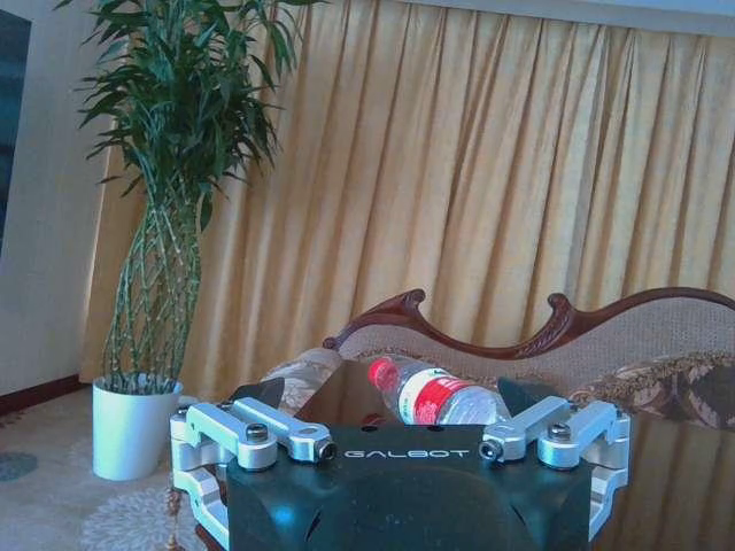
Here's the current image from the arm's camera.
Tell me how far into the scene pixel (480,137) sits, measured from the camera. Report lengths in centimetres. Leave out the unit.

233.7

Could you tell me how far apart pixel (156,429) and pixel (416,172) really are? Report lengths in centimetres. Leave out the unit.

169.2

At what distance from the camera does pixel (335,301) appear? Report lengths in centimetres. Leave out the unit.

240.4

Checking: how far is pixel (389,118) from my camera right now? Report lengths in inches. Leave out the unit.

93.3

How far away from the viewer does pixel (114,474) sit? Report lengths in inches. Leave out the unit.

67.4

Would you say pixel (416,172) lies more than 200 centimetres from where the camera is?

yes

